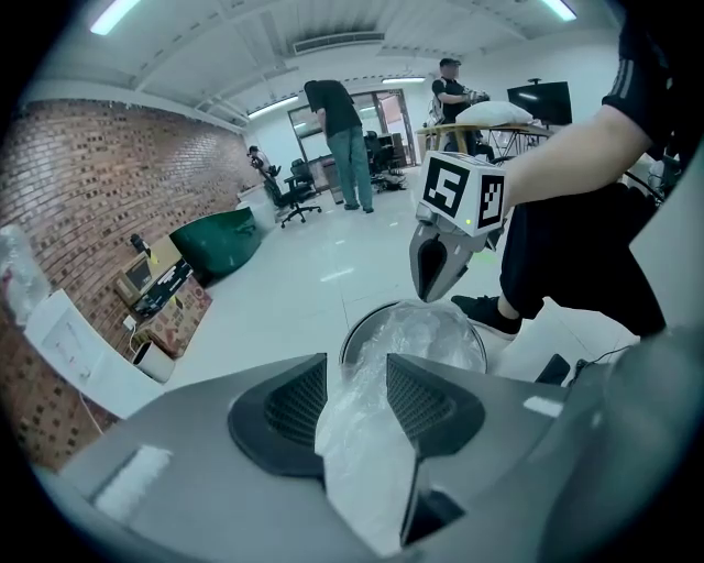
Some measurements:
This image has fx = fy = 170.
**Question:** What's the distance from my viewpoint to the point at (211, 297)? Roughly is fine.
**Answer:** 127 centimeters

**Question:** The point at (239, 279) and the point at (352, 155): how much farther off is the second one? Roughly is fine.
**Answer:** 25 centimeters

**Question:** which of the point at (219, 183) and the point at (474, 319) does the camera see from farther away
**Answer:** the point at (219, 183)

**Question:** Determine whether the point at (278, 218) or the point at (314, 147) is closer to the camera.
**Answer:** the point at (278, 218)

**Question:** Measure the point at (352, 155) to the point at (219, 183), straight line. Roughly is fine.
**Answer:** 226 centimeters

